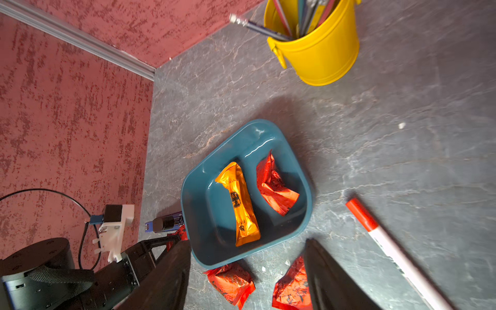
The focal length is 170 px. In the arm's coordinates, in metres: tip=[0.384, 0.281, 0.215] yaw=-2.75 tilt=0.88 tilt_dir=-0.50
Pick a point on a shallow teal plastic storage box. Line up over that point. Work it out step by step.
Shallow teal plastic storage box: pixel (205, 198)
Going straight down, the gripper lands at: (329, 212)
Error right in the picture ~ -0.248 m
Error up in the picture ~ 0.008 m
Picture right, in the arm's axes = (cos(yaw), sin(yaw)) = (cos(-2.75), sin(-2.75)) = (-0.924, -0.382)
Picture up, in the arm's axes = (-sin(yaw), cos(yaw)) = (0.382, -0.924)
Move = error right * picture right + error up * picture up = -0.248 * (-0.924, -0.382) + 0.008 * (0.382, -0.924) = (0.232, 0.087) m
New position = tip + move = (0.384, 0.281) + (0.232, 0.087) = (0.616, 0.368) m
Distance to move = sqrt(0.232**2 + 0.087**2) = 0.248 m
Lined up already (within 0.02 m)? 0.248 >= 0.02, so no
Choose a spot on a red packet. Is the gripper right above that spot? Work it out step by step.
Red packet: pixel (230, 278)
Going straight down, the gripper lands at: (329, 212)
Error right in the picture ~ -0.155 m
Error up in the picture ~ -0.110 m
Picture right, in the arm's axes = (cos(yaw), sin(yaw)) = (cos(-2.75), sin(-2.75)) = (-0.924, -0.382)
Picture up, in the arm's axes = (-sin(yaw), cos(yaw)) = (0.382, -0.924)
Move = error right * picture right + error up * picture up = -0.155 * (-0.924, -0.382) + (-0.110) * (0.382, -0.924) = (0.101, 0.161) m
New position = tip + move = (0.384, 0.281) + (0.101, 0.161) = (0.485, 0.442) m
Distance to move = sqrt(0.101**2 + 0.161**2) = 0.190 m
Lined up (within 0.02 m)? 0.190 >= 0.02, so no
